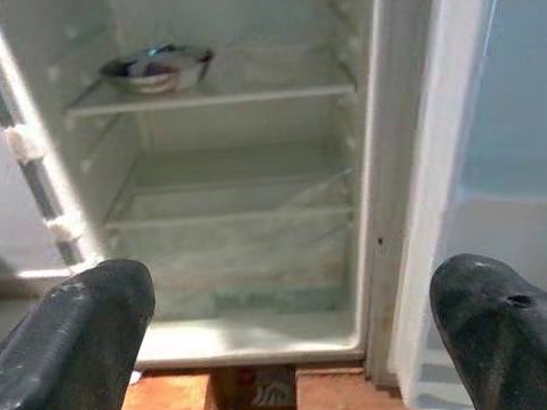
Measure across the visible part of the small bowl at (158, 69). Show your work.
Real size: about 14.6 cm
Opposite edges: (102, 76), (208, 64)
Size in the image = sqrt((208 - 102)^2 + (76 - 64)^2) = 107 px
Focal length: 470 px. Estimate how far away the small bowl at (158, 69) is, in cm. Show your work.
Distance = focal length * real size / size in the image = 470 * 14.6 / 107 = 64.1 cm
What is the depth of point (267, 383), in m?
1.02
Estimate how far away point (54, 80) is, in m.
0.59
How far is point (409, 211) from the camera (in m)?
0.53
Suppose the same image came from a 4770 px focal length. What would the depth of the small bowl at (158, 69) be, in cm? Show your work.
Distance = focal length * real size / size in the image = 4770 * 14.6 / 107 = 650.9 cm
